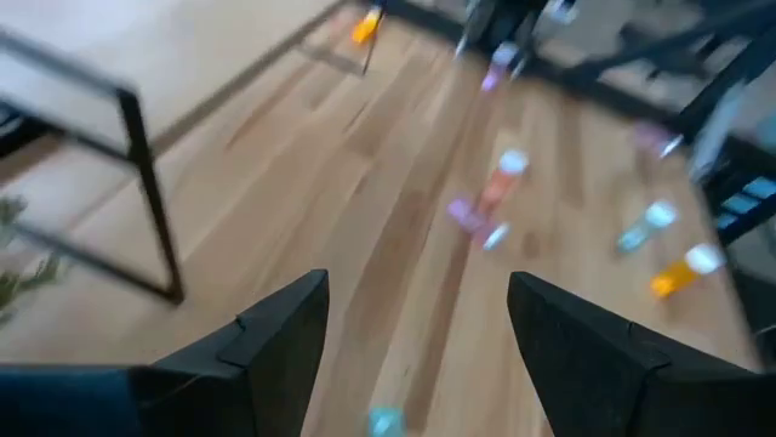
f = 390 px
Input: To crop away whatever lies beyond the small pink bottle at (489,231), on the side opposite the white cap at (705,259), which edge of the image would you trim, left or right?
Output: left
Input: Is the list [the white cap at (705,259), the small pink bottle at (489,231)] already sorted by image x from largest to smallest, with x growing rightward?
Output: yes
